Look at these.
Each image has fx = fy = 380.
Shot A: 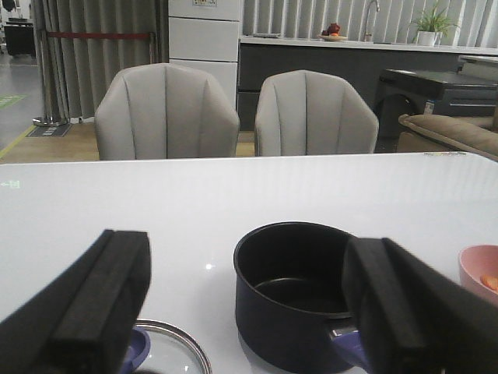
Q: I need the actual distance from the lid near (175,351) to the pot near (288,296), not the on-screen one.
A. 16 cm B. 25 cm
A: A
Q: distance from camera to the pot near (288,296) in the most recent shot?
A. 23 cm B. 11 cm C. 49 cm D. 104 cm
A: C
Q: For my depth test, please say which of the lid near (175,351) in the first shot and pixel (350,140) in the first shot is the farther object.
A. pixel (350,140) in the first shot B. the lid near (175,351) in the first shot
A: A
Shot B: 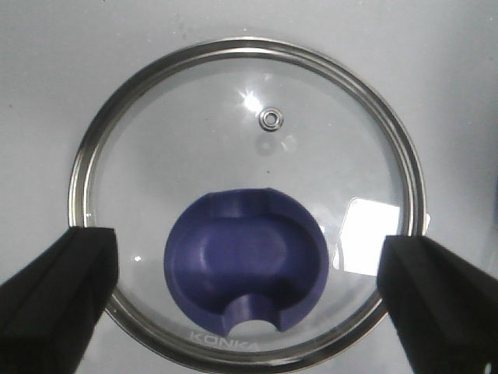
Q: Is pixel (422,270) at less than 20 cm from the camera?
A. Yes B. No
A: A
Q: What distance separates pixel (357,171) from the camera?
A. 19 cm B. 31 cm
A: A
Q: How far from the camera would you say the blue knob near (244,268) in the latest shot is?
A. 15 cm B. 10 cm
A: A
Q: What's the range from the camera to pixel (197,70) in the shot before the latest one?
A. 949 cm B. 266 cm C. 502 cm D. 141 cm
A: D
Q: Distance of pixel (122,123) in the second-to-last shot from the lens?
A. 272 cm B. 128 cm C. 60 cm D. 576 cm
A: B
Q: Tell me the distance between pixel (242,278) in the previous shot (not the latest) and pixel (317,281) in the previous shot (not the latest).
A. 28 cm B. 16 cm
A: B
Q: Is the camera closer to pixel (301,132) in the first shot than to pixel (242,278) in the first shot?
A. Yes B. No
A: B
